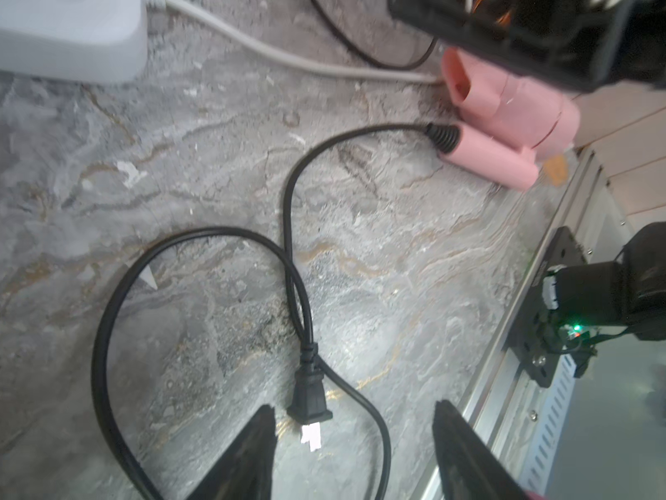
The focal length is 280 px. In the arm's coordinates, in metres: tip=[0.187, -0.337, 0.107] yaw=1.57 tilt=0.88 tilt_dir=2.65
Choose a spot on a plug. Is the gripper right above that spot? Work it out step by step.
Plug: at (308, 410)
Spot straight below the gripper: (289, 385)
Gap right in the image ≈ 0.007 m
Gap up in the image ≈ -0.011 m
Image right, in the arm's axes = (cos(yaw), sin(yaw)) = (cos(1.57), sin(1.57)) = (0.001, 1.000)
Image up, in the arm's axes = (-sin(yaw), cos(yaw)) = (-1.000, 0.001)
Move = gap right × image right + gap up × image up = 0.007 × (0.001, 1.000) + (-0.011) × (-1.000, 0.001) = (0.011, 0.007) m
New position = tip + move = (0.187, -0.337) + (0.011, 0.007) = (0.198, -0.330) m
Distance to move = √(0.011² + 0.007²) = 0.013 m
Lined up (within 0.02 m)? 0.013 < 0.02, so yes
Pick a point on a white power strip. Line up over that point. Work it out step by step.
White power strip: at (80, 40)
Spot straight below the gripper: (289, 385)
Gap right in the image ≈ -0.111 m
Gap up in the image ≈ 0.141 m
Image right, in the arm's axes = (cos(yaw), sin(yaw)) = (cos(1.57), sin(1.57)) = (0.001, 1.000)
Image up, in the arm's axes = (-sin(yaw), cos(yaw)) = (-1.000, 0.001)
Move = gap right × image right + gap up × image up = -0.111 × (0.001, 1.000) + 0.141 × (-1.000, 0.001) = (-0.141, -0.111) m
New position = tip + move = (0.187, -0.337) + (-0.141, -0.111) = (0.046, -0.448) m
Distance to move = √((-0.141)² + (-0.111)²) = 0.179 m
Lined up before moving (within 0.02 m)? 0.179 ≥ 0.02, so no
